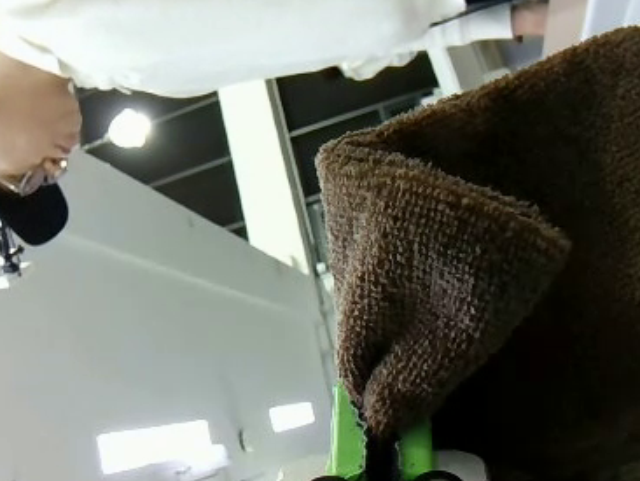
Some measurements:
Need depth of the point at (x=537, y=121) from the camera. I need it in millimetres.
Maybe 124mm.
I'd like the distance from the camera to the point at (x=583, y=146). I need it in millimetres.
About 123mm from the camera.
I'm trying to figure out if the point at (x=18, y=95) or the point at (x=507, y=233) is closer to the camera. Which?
Going with the point at (x=507, y=233).
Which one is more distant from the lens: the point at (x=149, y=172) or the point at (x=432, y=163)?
the point at (x=149, y=172)
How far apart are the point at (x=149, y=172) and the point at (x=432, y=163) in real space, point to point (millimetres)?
Approximately 6990mm.
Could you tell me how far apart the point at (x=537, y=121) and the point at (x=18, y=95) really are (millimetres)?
I get 796mm.
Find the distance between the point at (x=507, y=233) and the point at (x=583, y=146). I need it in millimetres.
Just about 33mm.
